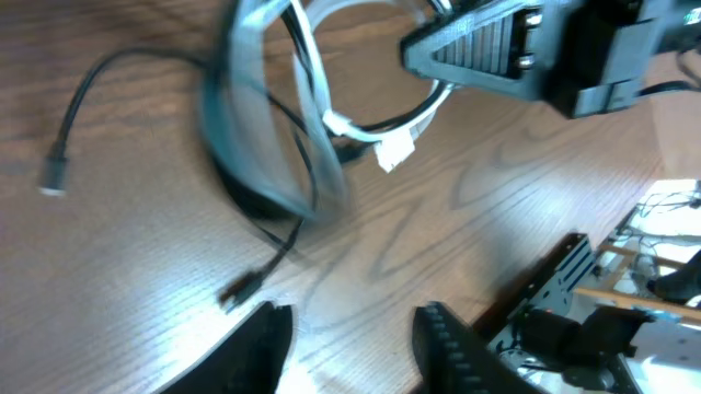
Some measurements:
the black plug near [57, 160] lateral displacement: Left: 21 centimeters.
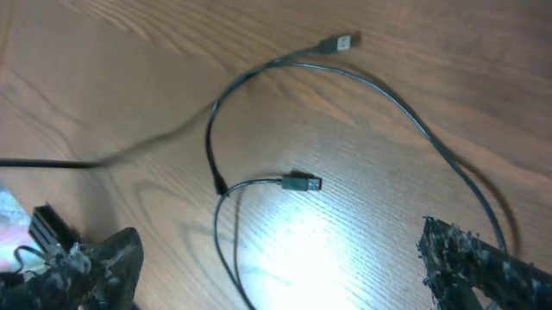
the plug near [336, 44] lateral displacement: Right: 6 centimeters.
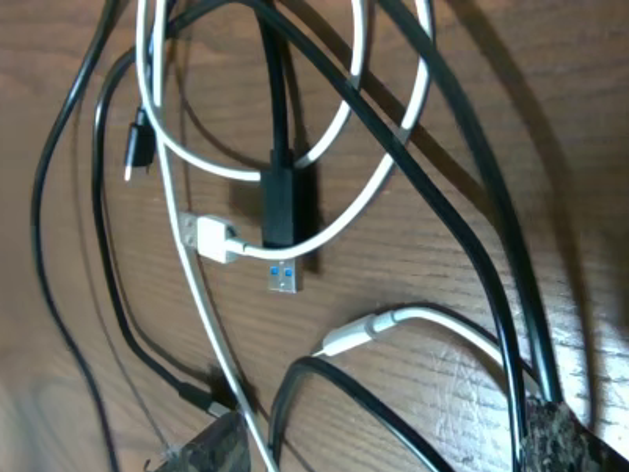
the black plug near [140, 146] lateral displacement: Left: 10 centimeters.
